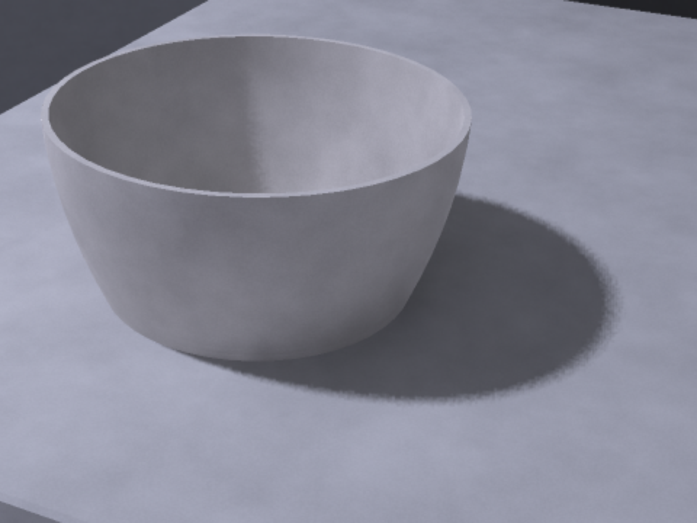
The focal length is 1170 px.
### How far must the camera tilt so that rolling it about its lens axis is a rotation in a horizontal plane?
Approx. 61°.

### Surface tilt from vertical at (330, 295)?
Approx. 15°.

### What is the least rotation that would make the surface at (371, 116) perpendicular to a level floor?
Approx. 11°.

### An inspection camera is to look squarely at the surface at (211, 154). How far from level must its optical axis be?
Approx. 17°.

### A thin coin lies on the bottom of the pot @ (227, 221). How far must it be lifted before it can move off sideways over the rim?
Approx. 7.9 centimeters.

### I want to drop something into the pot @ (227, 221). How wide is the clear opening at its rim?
Approx. 16.8 centimeters.

